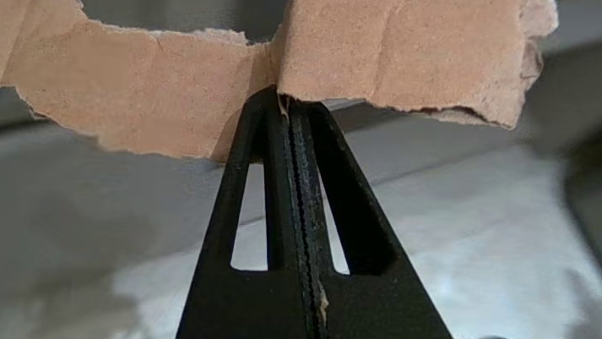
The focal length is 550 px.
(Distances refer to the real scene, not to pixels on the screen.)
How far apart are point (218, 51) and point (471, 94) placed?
0.187 ft

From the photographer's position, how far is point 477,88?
0.098 m

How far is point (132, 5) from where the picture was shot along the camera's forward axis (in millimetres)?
286

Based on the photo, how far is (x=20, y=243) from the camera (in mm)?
535

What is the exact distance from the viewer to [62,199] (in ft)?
1.581

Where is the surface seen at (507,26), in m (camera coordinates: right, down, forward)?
(0.036, -0.025, 0.100)

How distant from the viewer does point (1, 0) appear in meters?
0.124

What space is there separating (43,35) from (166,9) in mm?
190

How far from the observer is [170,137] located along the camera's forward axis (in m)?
0.121

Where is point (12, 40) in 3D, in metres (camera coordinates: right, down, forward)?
(-0.068, -0.030, 0.121)

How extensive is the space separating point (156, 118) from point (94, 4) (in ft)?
0.605

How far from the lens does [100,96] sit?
12.0cm

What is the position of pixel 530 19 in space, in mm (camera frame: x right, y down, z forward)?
(41, -27, 103)

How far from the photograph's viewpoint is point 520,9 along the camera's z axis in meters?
0.102

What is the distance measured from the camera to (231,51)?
125 millimetres

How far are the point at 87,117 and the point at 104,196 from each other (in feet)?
1.355

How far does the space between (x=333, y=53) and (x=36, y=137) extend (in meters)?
0.337

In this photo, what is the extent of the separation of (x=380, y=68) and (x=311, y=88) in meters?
0.013
